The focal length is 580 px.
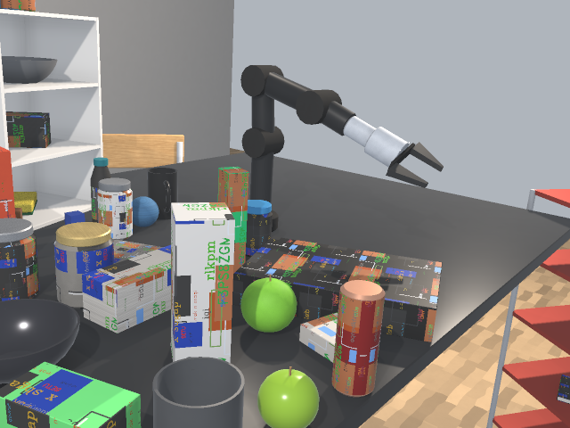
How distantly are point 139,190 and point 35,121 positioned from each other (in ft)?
1.186

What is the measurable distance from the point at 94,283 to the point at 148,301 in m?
0.081

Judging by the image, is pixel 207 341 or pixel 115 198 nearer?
pixel 207 341

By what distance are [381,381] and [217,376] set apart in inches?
9.34

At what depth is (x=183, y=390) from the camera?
1.994 ft

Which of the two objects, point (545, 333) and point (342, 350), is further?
point (545, 333)

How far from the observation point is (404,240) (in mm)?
1285

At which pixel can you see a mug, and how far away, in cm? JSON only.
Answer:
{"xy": [199, 390], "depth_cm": 61.4}

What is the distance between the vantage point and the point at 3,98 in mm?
1081

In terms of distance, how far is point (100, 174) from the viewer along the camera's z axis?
4.021ft

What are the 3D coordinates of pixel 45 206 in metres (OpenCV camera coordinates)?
(-0.558, -0.018, 1.350)

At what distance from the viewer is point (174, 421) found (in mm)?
530

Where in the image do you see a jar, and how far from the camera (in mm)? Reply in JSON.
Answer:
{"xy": [80, 258], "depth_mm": 850}

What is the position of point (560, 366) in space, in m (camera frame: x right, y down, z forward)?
(0.842, 0.467, 1.766)

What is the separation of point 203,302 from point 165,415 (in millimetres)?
185

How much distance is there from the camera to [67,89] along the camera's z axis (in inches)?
53.49

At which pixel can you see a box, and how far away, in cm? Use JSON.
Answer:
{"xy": [201, 280], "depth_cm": 69.2}

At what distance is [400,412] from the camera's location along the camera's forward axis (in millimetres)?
2128

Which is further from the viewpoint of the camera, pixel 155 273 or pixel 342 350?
pixel 155 273

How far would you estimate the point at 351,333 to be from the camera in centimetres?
67.4
